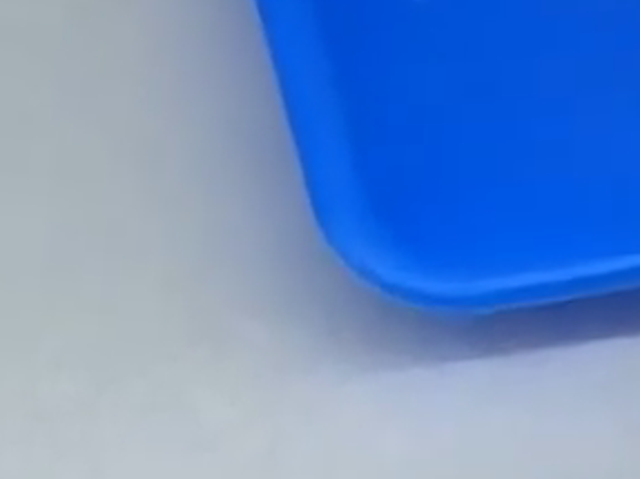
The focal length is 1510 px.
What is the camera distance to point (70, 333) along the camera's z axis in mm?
328

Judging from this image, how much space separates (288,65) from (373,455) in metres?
0.09

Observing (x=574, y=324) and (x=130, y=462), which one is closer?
(x=130, y=462)

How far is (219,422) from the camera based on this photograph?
0.32 m

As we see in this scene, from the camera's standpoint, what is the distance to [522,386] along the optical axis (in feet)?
1.09

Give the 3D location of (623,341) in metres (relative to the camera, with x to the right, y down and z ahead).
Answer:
(0.068, 0.023, 0.345)

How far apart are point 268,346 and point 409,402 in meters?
0.03

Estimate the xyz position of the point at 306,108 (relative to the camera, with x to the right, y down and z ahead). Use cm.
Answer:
(-0.3, -2.9, 33.2)

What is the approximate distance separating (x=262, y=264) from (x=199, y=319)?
0.065 feet

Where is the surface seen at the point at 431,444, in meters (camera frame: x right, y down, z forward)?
(0.023, 0.043, 0.320)

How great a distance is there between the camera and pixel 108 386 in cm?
32.1

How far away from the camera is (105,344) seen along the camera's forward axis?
1.071 ft

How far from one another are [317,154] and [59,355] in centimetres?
7.1

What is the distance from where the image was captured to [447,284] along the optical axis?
0.32m

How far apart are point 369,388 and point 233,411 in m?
0.03

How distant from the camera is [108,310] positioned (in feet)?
1.09

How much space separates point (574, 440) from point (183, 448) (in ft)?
0.27

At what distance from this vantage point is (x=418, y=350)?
33.4cm

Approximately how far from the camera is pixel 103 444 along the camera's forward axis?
1.029 ft
